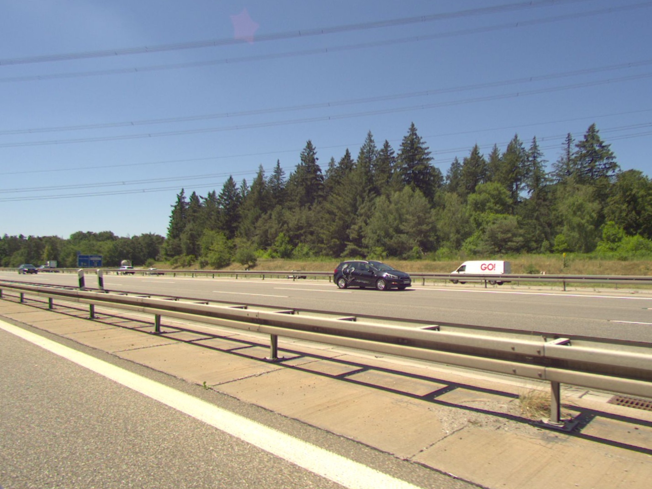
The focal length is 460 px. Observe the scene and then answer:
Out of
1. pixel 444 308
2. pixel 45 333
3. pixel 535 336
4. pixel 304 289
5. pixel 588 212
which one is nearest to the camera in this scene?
pixel 535 336

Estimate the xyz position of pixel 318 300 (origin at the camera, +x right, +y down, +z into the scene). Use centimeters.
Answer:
(-25, 207, 1708)

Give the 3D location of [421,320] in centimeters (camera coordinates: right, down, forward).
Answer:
(235, 179, 1097)

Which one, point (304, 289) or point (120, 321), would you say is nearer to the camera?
point (120, 321)

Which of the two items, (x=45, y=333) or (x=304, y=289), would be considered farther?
(x=304, y=289)

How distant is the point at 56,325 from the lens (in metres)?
11.1

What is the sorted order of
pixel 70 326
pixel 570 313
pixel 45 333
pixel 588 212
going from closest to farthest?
pixel 45 333 → pixel 70 326 → pixel 570 313 → pixel 588 212

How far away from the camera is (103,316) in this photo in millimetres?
12940

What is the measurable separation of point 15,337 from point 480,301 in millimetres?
13159

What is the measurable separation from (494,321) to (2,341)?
408 inches

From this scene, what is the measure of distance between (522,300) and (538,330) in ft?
23.1

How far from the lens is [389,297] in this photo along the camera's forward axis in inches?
719

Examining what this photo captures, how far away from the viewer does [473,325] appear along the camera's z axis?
394 inches

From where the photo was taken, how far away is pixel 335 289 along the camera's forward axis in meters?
23.8

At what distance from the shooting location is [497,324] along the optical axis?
1005 cm

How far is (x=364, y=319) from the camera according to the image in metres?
11.4

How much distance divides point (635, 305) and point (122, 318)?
1522 centimetres

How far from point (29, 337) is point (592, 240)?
69551 mm

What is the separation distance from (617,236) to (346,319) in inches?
2924

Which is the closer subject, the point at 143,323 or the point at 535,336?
the point at 535,336

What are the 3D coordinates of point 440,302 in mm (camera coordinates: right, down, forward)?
(3971, 1953, 15487)

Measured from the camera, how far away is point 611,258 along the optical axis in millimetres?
52511

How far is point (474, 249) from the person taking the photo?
7347 centimetres
